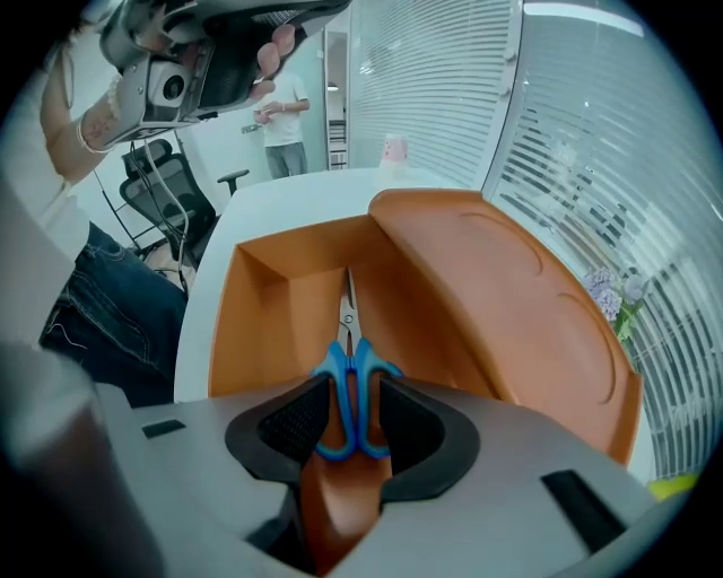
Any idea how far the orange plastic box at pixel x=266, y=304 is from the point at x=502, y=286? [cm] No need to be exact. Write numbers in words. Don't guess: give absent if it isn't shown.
nineteen centimetres

